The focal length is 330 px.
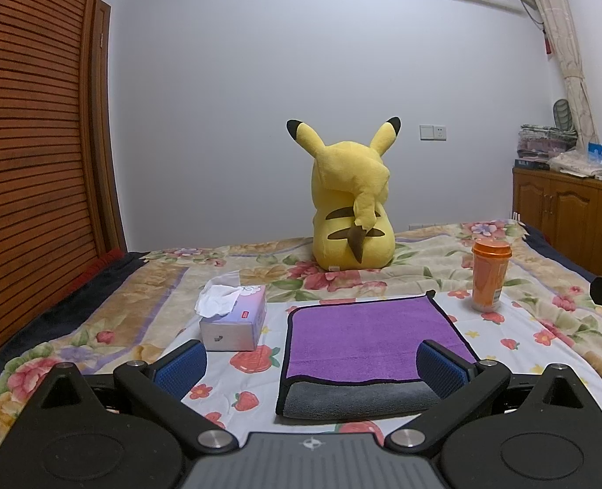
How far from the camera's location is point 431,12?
160.1cm

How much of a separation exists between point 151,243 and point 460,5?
2.637 m

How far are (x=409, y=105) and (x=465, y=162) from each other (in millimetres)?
506

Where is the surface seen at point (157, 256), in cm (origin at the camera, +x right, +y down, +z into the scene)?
(-50.6, 3.6, 107.4)

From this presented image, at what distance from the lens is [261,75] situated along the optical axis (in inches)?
68.19

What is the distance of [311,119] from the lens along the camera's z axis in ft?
5.932

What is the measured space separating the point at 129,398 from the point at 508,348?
21.92 inches

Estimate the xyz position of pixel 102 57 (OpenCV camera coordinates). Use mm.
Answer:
(-1288, -1233, 1562)

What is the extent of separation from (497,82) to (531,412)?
7.709 feet

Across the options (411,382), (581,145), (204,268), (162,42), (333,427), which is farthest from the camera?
(162,42)

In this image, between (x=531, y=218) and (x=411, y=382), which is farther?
(x=531, y=218)

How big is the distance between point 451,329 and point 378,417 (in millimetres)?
255

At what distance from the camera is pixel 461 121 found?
178.5cm

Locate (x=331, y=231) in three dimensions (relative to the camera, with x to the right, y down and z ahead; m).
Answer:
(0.083, -0.037, 0.906)

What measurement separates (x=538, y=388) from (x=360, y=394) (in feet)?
1.101

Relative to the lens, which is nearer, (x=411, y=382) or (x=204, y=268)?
(x=411, y=382)

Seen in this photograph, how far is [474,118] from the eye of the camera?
177.3cm

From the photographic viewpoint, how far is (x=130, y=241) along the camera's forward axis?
1.990 m

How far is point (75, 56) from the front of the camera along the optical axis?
721 millimetres

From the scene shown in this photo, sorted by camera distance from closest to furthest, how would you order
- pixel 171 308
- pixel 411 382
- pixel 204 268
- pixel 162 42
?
pixel 411 382 < pixel 171 308 < pixel 204 268 < pixel 162 42

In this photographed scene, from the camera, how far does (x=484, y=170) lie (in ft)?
6.112

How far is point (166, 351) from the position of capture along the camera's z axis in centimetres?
51.7

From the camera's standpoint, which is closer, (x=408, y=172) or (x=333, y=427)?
(x=333, y=427)
